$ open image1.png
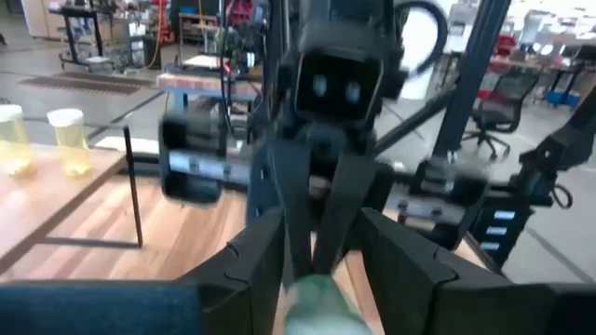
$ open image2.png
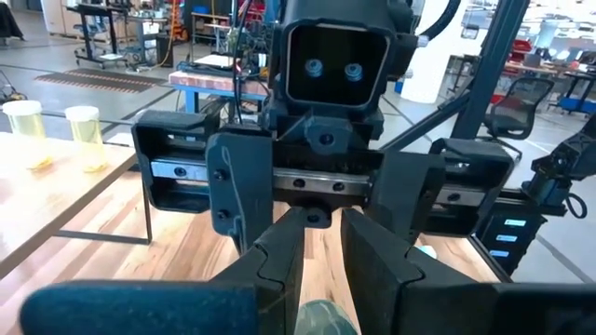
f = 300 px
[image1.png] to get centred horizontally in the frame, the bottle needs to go right.
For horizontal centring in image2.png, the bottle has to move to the right.
